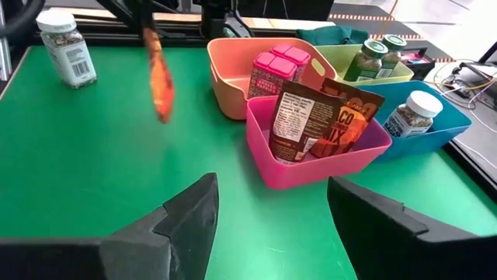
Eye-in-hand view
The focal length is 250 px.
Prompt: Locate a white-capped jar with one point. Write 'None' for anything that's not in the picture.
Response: x=411, y=113

